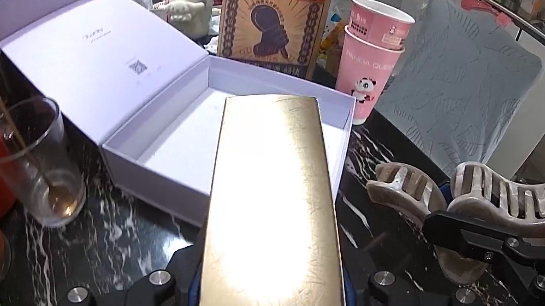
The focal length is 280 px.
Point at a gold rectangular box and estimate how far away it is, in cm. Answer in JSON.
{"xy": [271, 249], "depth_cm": 8.5}
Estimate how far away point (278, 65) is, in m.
0.417
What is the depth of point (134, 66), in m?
0.307
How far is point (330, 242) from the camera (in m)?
0.087
